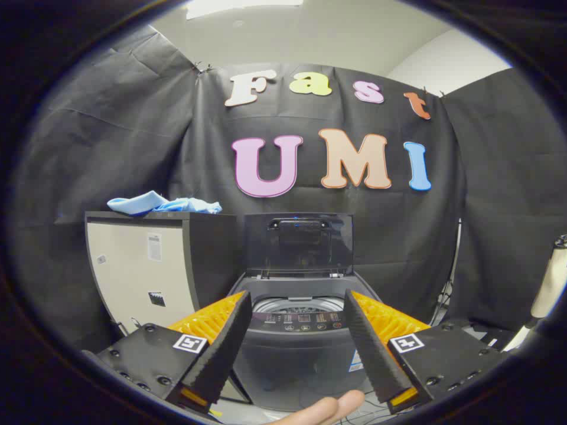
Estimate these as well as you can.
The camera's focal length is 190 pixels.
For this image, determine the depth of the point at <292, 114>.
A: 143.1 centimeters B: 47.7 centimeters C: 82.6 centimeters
C: 82.6 centimeters
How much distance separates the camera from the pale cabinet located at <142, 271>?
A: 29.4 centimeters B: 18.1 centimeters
A: 29.4 centimeters
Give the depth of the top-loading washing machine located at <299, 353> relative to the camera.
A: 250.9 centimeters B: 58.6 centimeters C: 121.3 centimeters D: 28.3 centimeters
D: 28.3 centimeters
